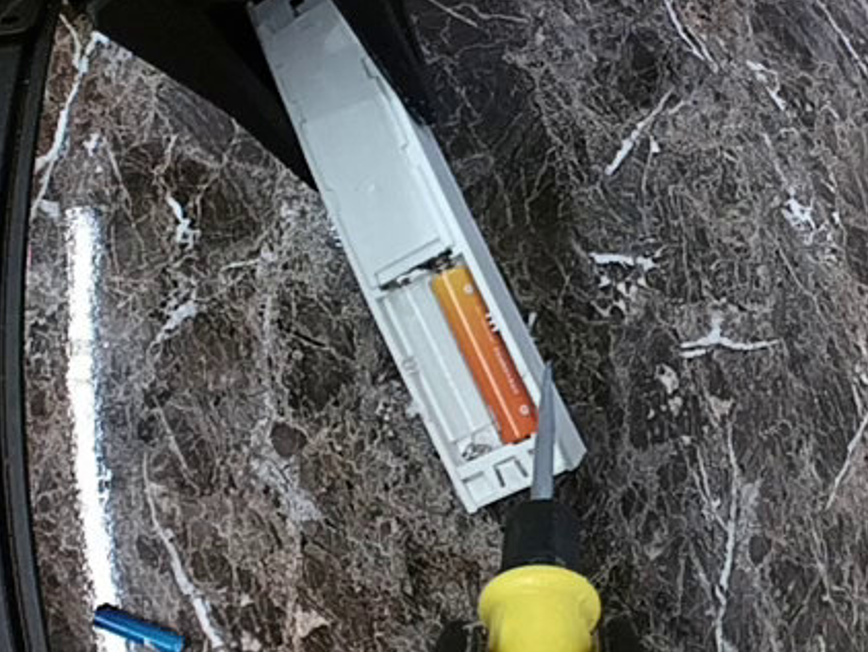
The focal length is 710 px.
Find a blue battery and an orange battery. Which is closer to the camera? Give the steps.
Blue battery: pixel (110, 618), depth ≈ 24.7 cm
Orange battery: pixel (488, 360), depth ≈ 16.1 cm
Compare the depths: 16.1 < 24.7
Closer to the camera: orange battery
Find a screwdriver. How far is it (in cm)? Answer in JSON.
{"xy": [539, 609], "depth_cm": 9.2}
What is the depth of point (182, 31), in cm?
14.5
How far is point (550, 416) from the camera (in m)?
0.154
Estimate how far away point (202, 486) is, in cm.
28.6
